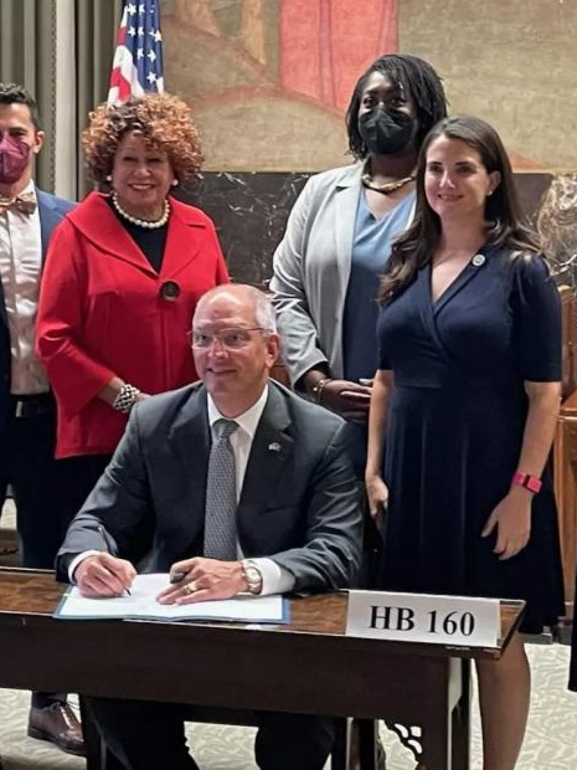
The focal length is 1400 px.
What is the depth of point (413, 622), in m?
2.252
